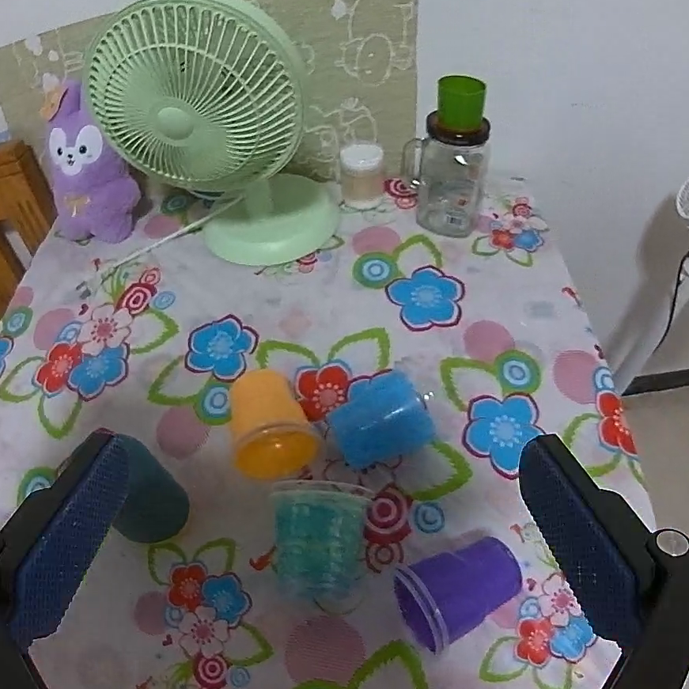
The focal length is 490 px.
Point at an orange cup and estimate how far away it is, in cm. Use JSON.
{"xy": [269, 425], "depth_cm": 34.9}
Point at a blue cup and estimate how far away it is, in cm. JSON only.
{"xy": [380, 419], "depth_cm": 35.9}
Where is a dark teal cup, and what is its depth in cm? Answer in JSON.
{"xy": [152, 498], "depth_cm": 31.6}
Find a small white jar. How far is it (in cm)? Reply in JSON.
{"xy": [361, 174], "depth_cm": 59.1}
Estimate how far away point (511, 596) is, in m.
0.28
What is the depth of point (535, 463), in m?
0.10
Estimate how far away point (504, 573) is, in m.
0.28
